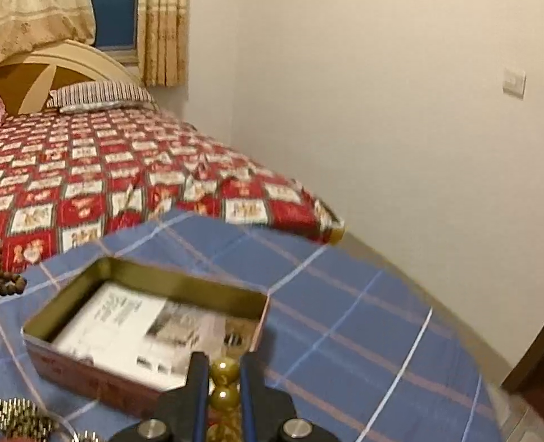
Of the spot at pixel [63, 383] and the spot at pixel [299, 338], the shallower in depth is the spot at pixel [63, 383].
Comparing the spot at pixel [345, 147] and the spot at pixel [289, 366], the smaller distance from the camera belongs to the spot at pixel [289, 366].
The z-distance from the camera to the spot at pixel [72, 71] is 72 inches.
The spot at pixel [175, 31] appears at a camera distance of 82 inches.
